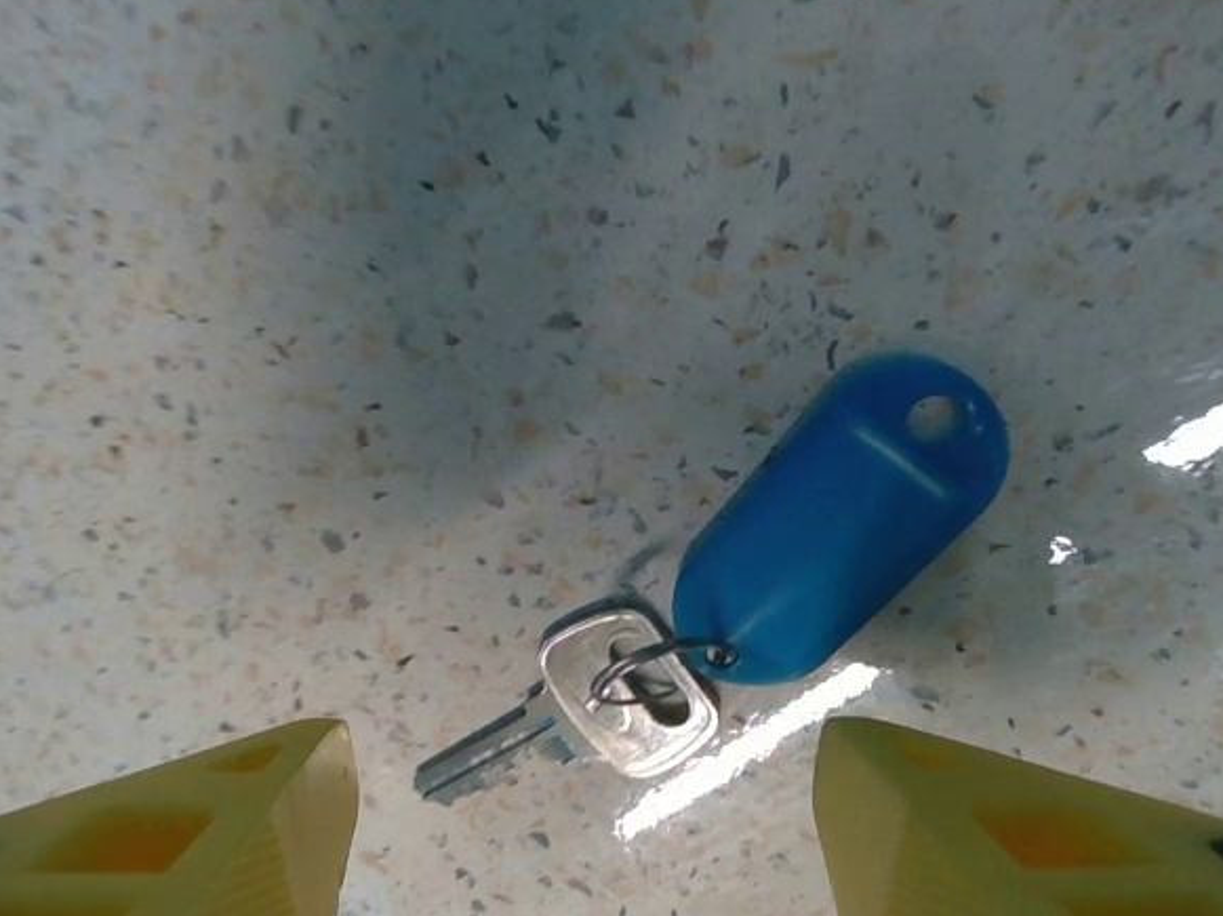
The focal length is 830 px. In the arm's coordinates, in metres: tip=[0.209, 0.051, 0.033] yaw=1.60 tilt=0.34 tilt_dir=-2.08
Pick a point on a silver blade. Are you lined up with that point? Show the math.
Silver blade: pixel (464, 771)
Where the gripper would land: (628, 665)
Offset right in the image ~ -0.026 m
Offset up in the image ~ -0.024 m
Image right, in the arm's axes = (cos(yaw), sin(yaw)) = (cos(1.60), sin(1.60)) = (-0.029, 1.000)
Image up, in the arm's axes = (-sin(yaw), cos(yaw)) = (-1.000, -0.029)
Move = offset right * image right + offset up * image up = -0.026 * (-0.029, 1.000) + (-0.024) * (-1.000, -0.029) = (0.025, -0.025) m
Target = tip + move = (0.209, 0.051) + (0.025, -0.025) = (0.234, 0.026) m
Length of the move = sqrt(0.025**2 + (-0.025)**2) = 0.035 m
Lined up (within 0.02 m)? 0.035 >= 0.02, so no
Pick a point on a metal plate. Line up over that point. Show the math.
Metal plate: pixel (645, 746)
Where the gripper would land: (628, 665)
Offset right in the image ~ 0.003 m
Offset up in the image ~ -0.013 m
Image right, in the arm's axes = (cos(yaw), sin(yaw)) = (cos(1.60), sin(1.60)) = (-0.029, 1.000)
Image up, in the arm's axes = (-sin(yaw), cos(yaw)) = (-1.000, -0.029)
Move = offset right * image right + offset up * image up = 0.003 * (-0.029, 1.000) + (-0.013) * (-1.000, -0.029) = (0.013, 0.003) m
Target = tip + move = (0.209, 0.051) + (0.013, 0.003) = (0.222, 0.054) m
Length of the move = sqrt(0.013**2 + 0.003**2) = 0.013 m
Lined up before moving (within 0.02 m)? 0.013 < 0.02, so yes
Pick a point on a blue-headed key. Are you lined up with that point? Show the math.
Blue-headed key: pixel (893, 458)
Where the gripper would land: (628, 665)
Offset right in the image ~ 0.031 m
Offset up in the image ~ 0.033 m
Image right, in the arm's axes = (cos(yaw), sin(yaw)) = (cos(1.60), sin(1.60)) = (-0.029, 1.000)
Image up, in the arm's axes = (-sin(yaw), cos(yaw)) = (-1.000, -0.029)
Move = offset right * image right + offset up * image up = 0.031 * (-0.029, 1.000) + 0.033 * (-1.000, -0.029) = (-0.034, 0.030) m
Target = tip + move = (0.209, 0.051) + (-0.034, 0.030) = (0.175, 0.081) m
Length of the move = sqrt((-0.034)**2 + 0.030**2) = 0.045 m
Lined up (within 0.02 m)? 0.045 >= 0.02, so no
